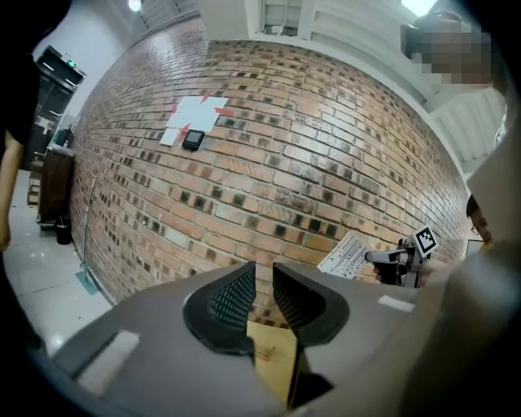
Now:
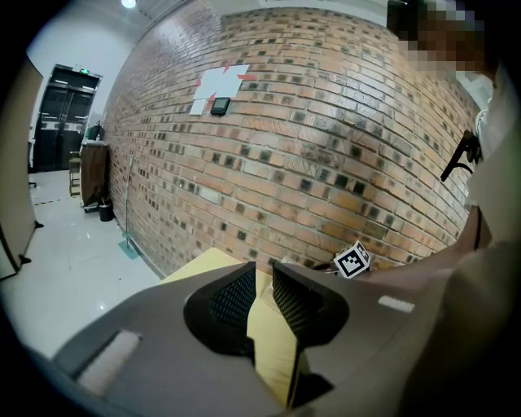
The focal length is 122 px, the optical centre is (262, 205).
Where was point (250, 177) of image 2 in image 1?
[222, 221]
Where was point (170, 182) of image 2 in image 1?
[133, 217]
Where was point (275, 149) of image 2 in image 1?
[249, 193]
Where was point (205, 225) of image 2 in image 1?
[172, 270]
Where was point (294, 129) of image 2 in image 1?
[269, 174]
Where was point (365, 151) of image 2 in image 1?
[336, 195]
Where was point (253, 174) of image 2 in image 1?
[225, 219]
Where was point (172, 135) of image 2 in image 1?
[138, 163]
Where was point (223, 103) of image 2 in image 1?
[197, 137]
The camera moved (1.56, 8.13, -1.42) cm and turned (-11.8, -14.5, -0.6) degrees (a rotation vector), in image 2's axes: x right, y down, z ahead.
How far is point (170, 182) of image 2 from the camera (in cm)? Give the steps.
Match in image 1: (133, 217)
Lens distortion: too large to triangulate
Depth ≈ 64.3 cm
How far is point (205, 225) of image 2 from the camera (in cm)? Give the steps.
Match in image 1: (172, 270)
Lens distortion: too large to triangulate
Depth ≈ 60.6 cm
